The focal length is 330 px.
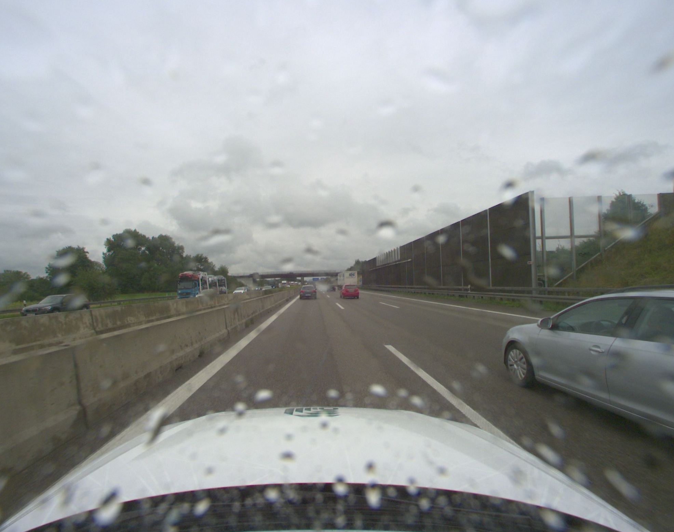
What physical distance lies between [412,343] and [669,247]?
21520mm

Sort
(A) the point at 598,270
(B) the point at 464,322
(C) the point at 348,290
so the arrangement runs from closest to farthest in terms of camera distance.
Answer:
(B) the point at 464,322 < (A) the point at 598,270 < (C) the point at 348,290

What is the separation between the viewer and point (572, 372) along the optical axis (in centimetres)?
397

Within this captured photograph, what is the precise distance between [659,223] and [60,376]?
31884 mm

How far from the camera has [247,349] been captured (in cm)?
759

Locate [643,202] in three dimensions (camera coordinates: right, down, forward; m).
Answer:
(25.85, -5.26, 31.08)

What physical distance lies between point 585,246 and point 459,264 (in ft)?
30.7

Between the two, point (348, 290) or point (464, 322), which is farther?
point (348, 290)

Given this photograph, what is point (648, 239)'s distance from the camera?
23.1 metres

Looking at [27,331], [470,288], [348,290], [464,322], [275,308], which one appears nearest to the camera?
[27,331]

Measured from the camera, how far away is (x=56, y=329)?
771 centimetres

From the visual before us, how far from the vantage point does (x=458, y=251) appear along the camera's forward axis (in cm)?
3305

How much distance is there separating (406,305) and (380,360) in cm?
1649

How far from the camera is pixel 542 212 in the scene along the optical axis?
80.9 ft

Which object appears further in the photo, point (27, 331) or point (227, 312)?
point (227, 312)

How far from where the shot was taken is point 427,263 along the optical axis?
1652 inches

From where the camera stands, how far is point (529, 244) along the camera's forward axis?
2263cm

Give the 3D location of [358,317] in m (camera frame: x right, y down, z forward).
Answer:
(0.90, 2.28, 14.89)

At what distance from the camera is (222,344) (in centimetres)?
806

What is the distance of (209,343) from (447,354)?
5.28m

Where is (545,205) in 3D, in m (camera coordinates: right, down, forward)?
(14.27, -4.08, 24.59)

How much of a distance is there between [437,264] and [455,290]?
7040mm

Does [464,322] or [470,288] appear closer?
[464,322]
